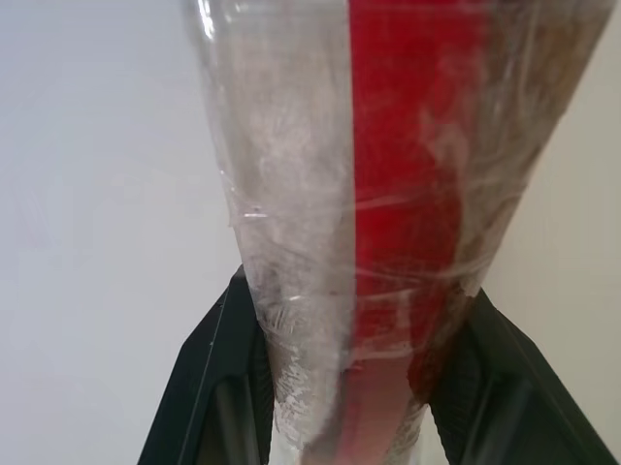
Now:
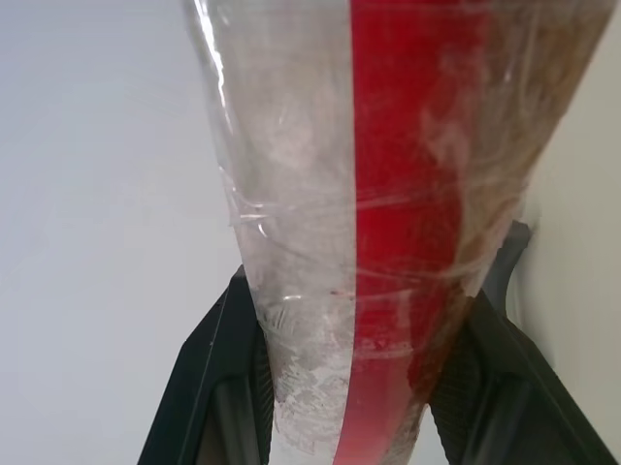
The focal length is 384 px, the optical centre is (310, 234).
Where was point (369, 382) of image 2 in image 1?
moved
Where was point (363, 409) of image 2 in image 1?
moved
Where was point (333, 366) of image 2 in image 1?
moved
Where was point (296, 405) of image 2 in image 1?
moved
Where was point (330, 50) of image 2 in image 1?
moved
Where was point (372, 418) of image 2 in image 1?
moved
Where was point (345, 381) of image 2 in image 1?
moved
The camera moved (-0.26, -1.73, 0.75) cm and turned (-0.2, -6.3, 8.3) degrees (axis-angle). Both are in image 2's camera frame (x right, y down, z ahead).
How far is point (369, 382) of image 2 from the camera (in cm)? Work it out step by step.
Same point in image 1: it moved, so can't triangulate
Depth ≈ 6.8 cm
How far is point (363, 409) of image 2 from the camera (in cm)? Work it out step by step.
Same point in image 1: it moved, so can't triangulate
Depth ≈ 7.2 cm
